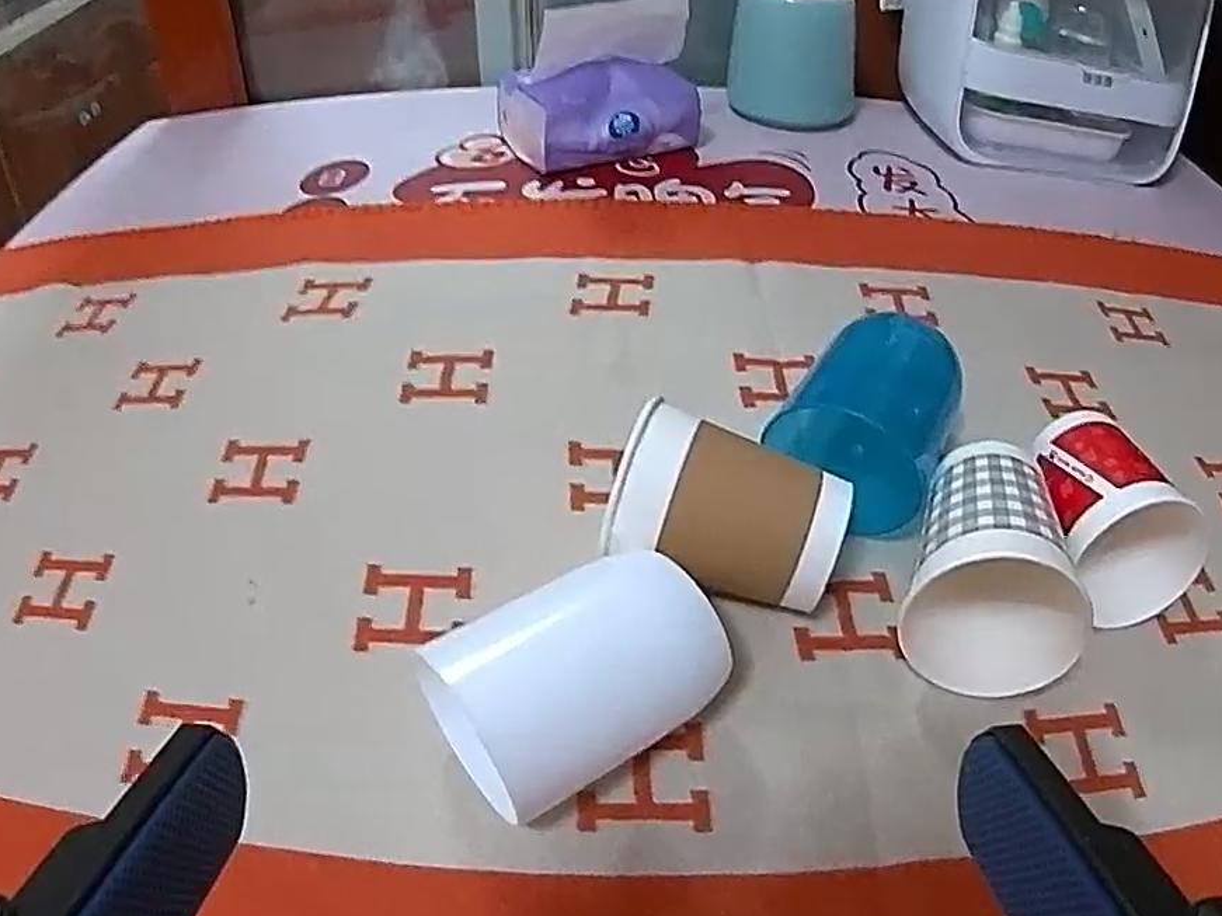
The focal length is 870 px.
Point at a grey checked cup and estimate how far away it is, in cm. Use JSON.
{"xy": [992, 587], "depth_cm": 28.9}
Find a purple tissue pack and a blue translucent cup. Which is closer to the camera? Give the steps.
Purple tissue pack: at (598, 107), depth ≈ 58.9 cm
Blue translucent cup: at (863, 422), depth ≈ 32.4 cm
Depths: 32.4 < 58.9
Answer: blue translucent cup
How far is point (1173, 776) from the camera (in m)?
0.27
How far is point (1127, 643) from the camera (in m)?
0.31
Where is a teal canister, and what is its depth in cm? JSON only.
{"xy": [791, 46], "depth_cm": 62.1}
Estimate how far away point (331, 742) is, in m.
0.29
